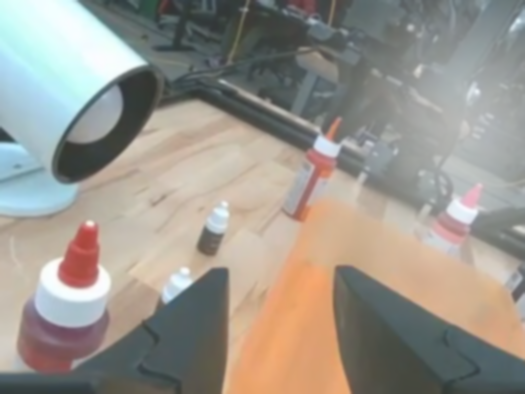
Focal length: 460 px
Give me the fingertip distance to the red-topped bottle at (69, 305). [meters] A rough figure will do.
The red-topped bottle at (69, 305) is 0.10 meters away.

